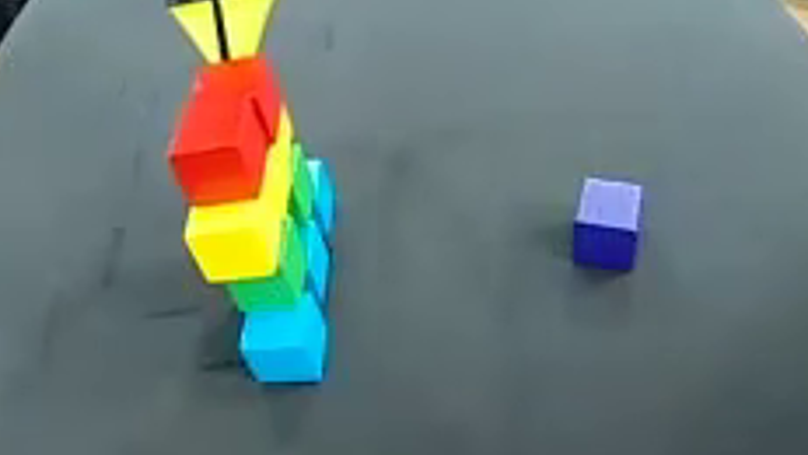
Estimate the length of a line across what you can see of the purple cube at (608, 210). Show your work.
Actual span ≈ 4.2 cm
Endpoints: (603, 266), (611, 179)
Span in the image = √((611 − 603)² + (266 − 179)²) = 87 px
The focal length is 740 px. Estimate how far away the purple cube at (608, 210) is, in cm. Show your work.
Distance from the camera = focal length × actual span / span in the image = 740 × 4.2 / 87 = 35.7 cm
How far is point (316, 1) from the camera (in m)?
0.542
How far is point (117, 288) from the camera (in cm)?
39.3
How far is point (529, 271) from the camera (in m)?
0.358
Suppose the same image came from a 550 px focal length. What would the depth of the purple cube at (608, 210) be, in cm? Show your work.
Distance from the camera = focal length × actual span / span in the image = 550 × 4.2 / 87 = 26.6 cm
